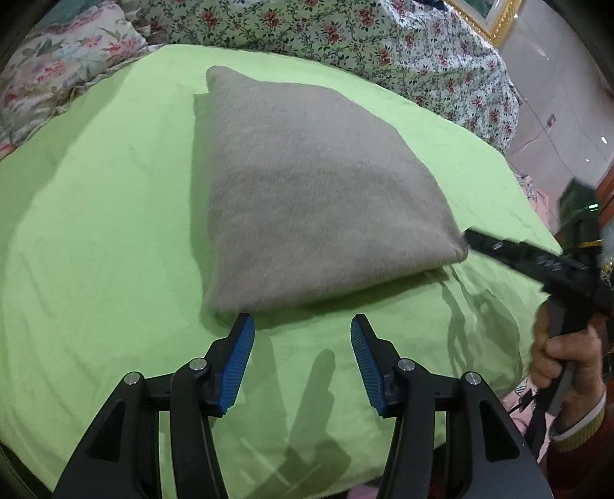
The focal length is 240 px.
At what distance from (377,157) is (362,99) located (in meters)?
0.319

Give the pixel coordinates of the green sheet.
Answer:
(96, 230)

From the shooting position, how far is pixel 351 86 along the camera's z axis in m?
0.408

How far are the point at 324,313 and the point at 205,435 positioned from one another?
114 mm

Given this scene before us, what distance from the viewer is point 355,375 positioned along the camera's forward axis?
0.444ft

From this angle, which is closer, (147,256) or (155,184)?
(147,256)

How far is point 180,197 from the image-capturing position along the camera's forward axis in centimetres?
16.6

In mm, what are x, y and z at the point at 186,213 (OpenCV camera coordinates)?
(-88, -33, 160)

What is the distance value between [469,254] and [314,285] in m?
0.251

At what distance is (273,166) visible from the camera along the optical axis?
133mm

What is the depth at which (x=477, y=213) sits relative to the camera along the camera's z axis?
0.318 meters

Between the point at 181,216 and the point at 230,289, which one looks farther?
the point at 181,216

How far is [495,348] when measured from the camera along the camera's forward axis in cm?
19.3

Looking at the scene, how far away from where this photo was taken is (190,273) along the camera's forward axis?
139 mm

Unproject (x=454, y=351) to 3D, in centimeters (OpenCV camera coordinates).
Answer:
(13.9, 8.6, 17.2)

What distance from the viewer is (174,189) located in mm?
168

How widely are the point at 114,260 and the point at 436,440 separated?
0.883ft

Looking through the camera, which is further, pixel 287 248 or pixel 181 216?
pixel 181 216
